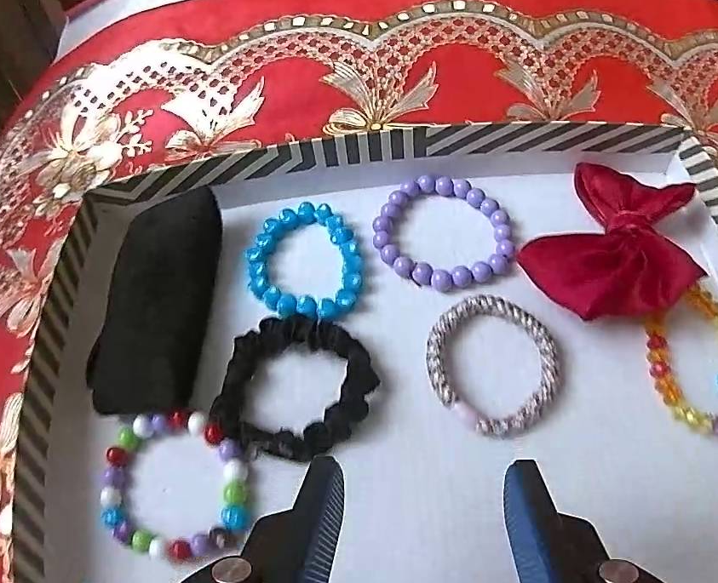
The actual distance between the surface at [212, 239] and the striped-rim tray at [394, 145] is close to 97 millimetres.
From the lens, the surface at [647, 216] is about 220 millimetres away.
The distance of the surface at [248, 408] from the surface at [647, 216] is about 200 millimetres.
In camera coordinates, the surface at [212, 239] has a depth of 243 millimetres.
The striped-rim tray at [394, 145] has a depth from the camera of 250 millimetres.
